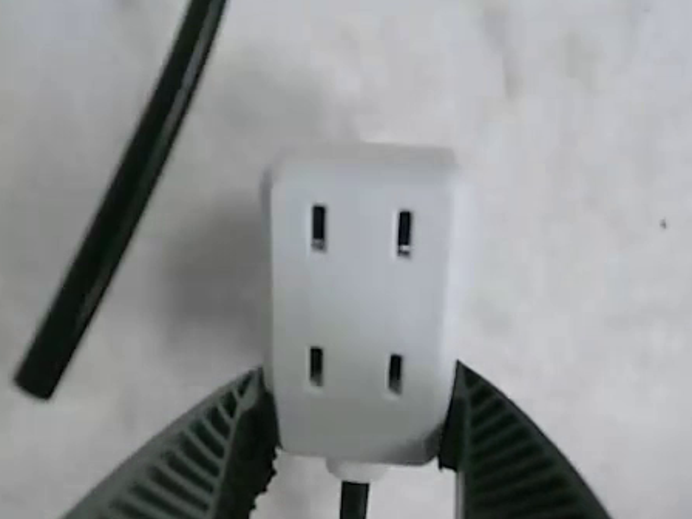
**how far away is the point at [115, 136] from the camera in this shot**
14.1 centimetres

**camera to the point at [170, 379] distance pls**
15.0 centimetres

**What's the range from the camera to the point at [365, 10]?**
13.9 centimetres

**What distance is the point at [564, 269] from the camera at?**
15.0 centimetres

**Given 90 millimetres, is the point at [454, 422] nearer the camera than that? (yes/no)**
no

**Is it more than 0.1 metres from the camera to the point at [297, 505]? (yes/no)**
yes

